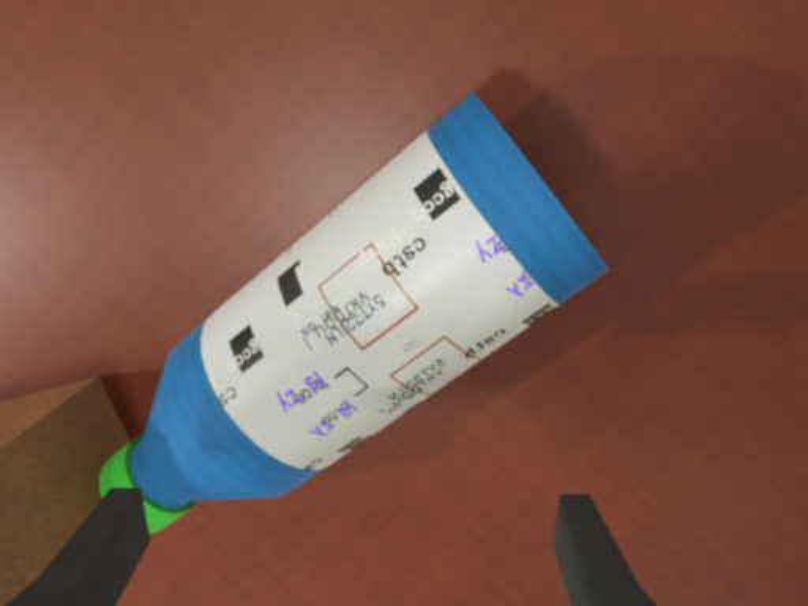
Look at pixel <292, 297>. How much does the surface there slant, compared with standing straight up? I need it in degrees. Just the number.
49
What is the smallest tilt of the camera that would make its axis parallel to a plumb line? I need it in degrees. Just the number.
19
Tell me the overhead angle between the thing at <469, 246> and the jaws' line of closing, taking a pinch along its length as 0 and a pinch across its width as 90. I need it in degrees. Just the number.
41
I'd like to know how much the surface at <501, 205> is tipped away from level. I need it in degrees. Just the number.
11
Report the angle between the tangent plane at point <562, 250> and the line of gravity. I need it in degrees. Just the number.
67
